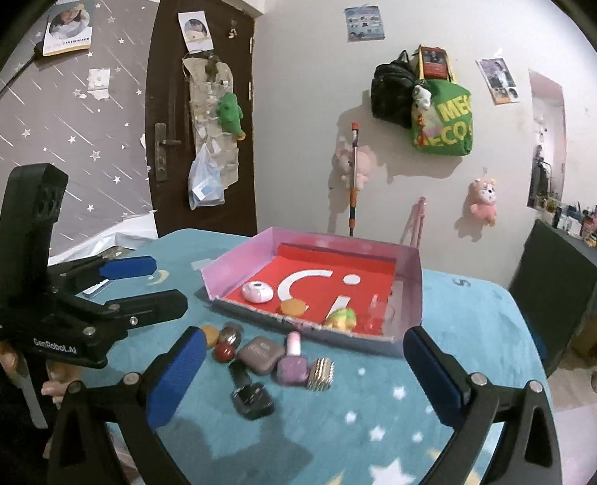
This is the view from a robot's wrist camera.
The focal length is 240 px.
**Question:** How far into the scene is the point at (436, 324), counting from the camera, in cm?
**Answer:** Approximately 30.7 cm.

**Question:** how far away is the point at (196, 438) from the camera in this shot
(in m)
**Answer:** Approximately 0.160 m.

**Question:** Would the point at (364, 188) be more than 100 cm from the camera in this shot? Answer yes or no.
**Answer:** Yes.

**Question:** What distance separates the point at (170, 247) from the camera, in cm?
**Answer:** Approximately 61.2 cm.

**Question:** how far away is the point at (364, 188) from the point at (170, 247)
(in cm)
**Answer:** Approximately 106.1 cm.

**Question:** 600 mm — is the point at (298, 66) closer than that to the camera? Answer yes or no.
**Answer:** No.

